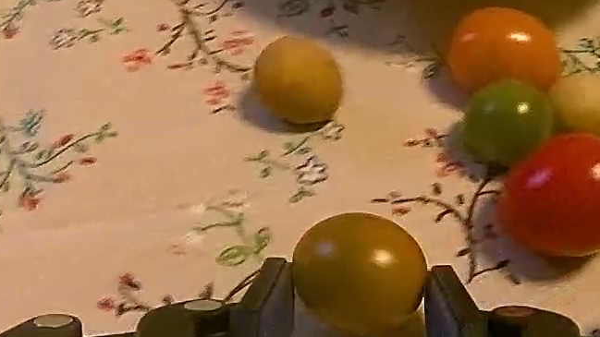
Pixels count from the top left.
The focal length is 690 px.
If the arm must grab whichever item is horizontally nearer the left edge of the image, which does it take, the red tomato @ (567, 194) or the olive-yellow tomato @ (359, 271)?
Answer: the olive-yellow tomato
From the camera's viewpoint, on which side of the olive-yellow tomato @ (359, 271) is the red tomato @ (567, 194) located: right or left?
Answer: right
